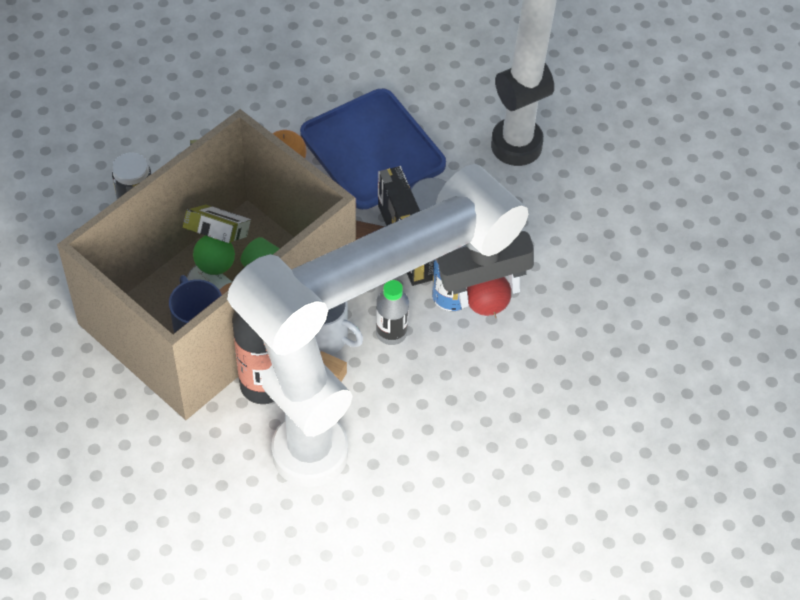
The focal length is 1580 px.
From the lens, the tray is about 2.8 m away.
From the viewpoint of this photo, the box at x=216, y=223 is 2.5 m away.
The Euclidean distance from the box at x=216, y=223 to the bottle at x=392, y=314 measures 0.3 m.
